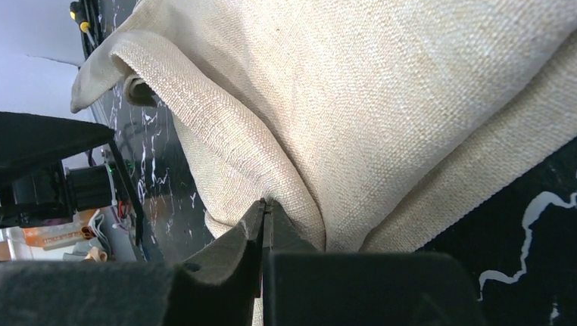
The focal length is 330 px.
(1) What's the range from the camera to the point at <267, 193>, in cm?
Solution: roughly 14 cm
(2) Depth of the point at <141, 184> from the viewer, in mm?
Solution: roughly 395 mm
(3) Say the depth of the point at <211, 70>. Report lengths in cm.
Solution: roughly 17 cm
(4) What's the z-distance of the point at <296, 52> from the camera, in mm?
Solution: roughly 122 mm
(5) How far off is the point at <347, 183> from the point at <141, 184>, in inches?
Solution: roughly 14 in
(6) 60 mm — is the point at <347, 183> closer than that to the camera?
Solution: nope
